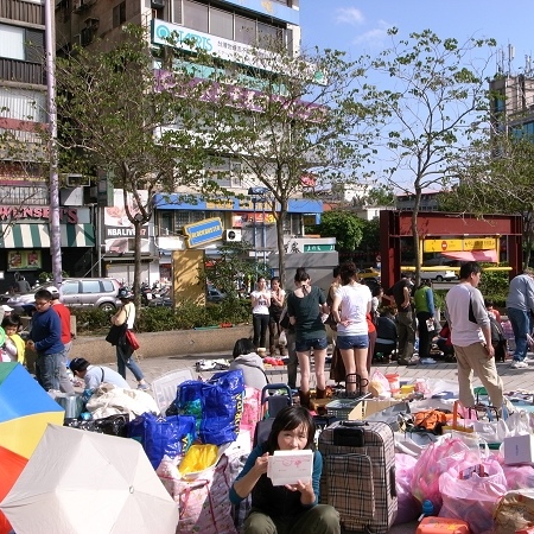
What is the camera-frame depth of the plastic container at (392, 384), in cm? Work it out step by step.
Opposite edges: (390, 372), (398, 393)
Actual size across the line of sight ~ 28.4 cm
Size in pixels = sqrt((398 - 390)**2 + (393 - 372)**2) = 22 px
Focal length ~ 720 px
Distance = focal length * actual size / size in pixels = 720 * 28.4 / 22 = 929.5 cm
